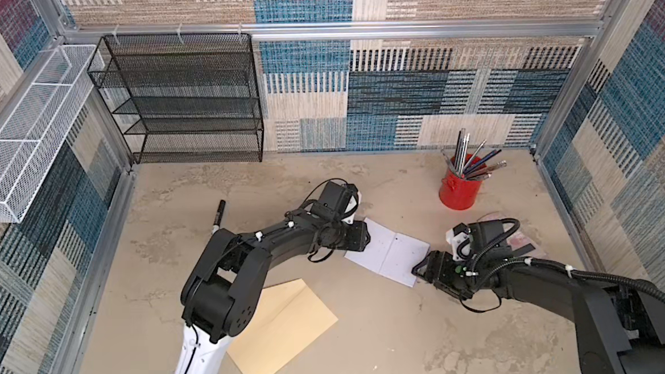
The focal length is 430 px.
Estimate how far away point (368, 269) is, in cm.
99.5
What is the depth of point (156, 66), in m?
1.043
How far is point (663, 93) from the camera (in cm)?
81.7
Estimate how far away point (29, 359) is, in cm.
84.7
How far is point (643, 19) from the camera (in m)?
0.865
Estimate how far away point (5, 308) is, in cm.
78.6
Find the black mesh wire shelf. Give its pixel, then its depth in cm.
(170, 93), 110.9 cm
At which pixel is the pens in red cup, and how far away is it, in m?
(470, 164), 1.069 m
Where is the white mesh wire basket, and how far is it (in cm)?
(3, 183), 71.6 cm
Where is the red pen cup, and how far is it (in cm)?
(457, 191), 106.6 cm
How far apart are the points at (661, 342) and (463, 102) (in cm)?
79.3
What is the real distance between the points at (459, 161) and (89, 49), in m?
0.875
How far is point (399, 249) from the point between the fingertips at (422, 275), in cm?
9.6
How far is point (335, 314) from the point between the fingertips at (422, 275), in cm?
21.4
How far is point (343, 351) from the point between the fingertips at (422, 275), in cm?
24.2
